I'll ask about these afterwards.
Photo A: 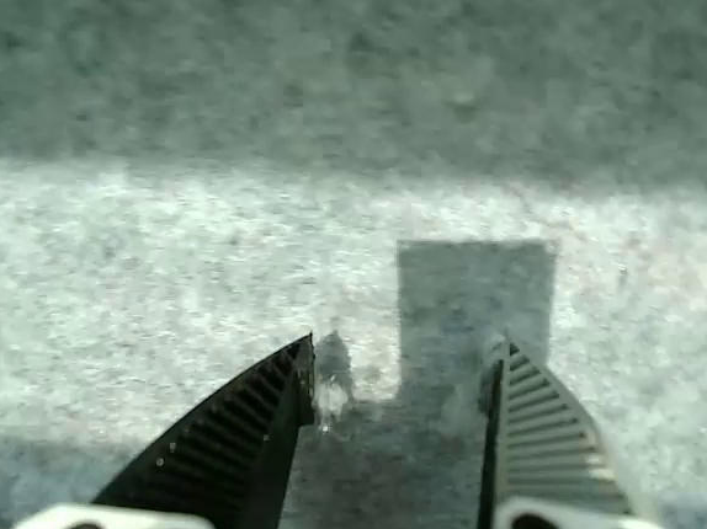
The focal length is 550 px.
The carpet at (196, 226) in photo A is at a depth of 12.8 centimeters.
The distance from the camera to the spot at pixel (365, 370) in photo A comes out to 14.2 centimeters.
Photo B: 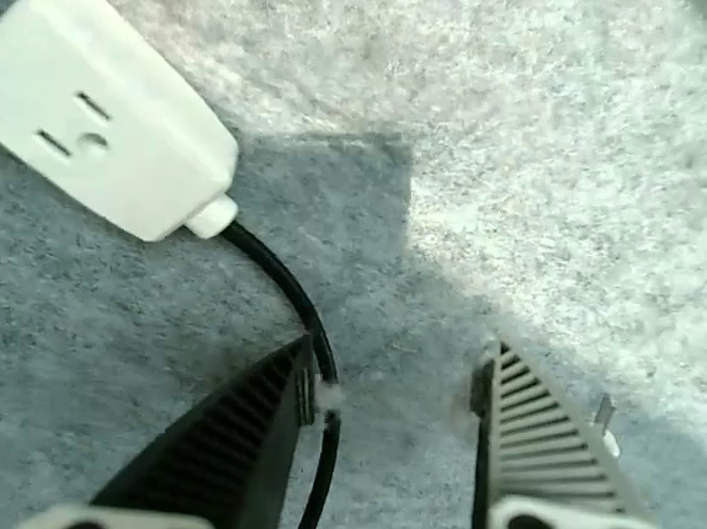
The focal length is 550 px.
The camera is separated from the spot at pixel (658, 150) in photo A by 12.2 centimeters.
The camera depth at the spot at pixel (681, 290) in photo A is 13.4 centimeters.
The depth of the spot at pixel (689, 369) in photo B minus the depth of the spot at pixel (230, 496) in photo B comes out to 7.8 centimeters.
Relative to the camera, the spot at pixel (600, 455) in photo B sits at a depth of 8.8 centimeters.
